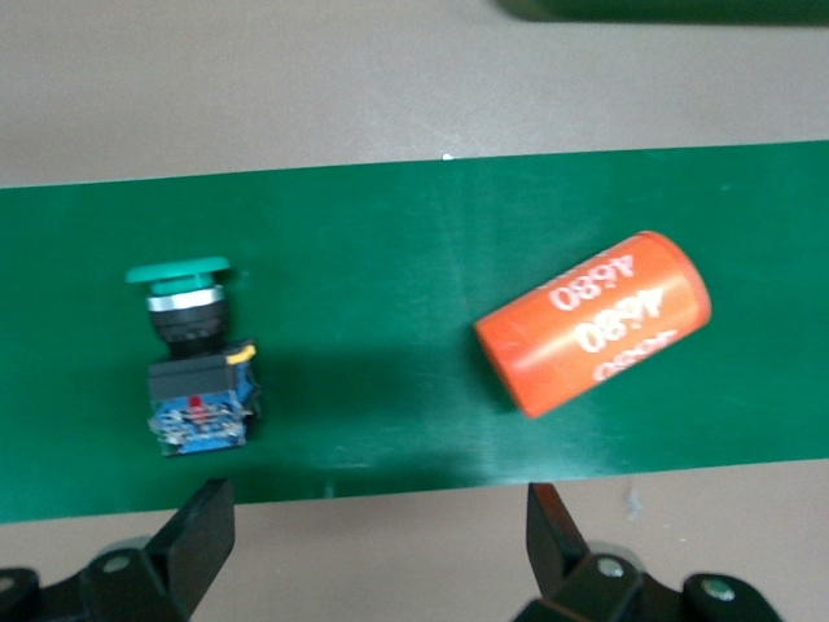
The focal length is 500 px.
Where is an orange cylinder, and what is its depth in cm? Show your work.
Position in the image: (593, 322)
Endpoints: (499, 373), (695, 266)
Span in pixels = √((695 - 499)² + (373 - 266)²) = 223 px
Actual span ≈ 9.1 cm
Distance from the camera = focal length × actual span / span in pixels = 500 × 9.1 / 223 = 20.4 cm
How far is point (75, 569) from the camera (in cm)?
29.9
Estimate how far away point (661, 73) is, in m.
0.284
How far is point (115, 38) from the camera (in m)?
0.271
